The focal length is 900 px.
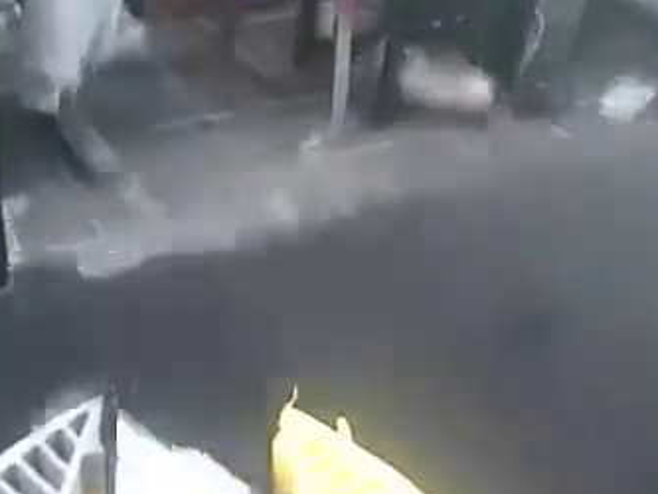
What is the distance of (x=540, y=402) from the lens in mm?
194

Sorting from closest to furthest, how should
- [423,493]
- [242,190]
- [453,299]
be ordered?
[423,493] → [453,299] → [242,190]

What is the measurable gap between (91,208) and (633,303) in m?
1.217

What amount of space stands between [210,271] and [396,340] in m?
0.049

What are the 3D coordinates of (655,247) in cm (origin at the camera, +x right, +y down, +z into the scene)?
(8.3, 0.0, 24.6)

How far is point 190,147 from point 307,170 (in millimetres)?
210

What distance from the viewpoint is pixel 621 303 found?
22.5cm

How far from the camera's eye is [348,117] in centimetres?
169.4

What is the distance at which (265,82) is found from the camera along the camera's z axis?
179.2 cm

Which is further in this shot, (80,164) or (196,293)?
(80,164)

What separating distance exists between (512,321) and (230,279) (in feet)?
0.219

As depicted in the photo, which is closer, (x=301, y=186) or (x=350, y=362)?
(x=350, y=362)

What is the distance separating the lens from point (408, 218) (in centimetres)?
24.7

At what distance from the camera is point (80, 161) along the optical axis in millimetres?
1472

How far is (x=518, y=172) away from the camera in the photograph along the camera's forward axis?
0.896ft

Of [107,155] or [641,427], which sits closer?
[641,427]

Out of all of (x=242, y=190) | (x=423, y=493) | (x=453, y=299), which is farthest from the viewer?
(x=242, y=190)

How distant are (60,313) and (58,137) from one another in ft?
4.614

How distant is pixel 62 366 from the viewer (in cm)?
18.8

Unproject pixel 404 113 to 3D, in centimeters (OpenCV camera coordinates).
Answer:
(13.8, -24.9, 172.3)

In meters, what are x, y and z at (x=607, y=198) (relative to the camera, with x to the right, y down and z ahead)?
(0.077, -0.013, 0.264)

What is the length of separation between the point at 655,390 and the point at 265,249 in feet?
0.310

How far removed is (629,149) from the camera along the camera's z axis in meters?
0.291
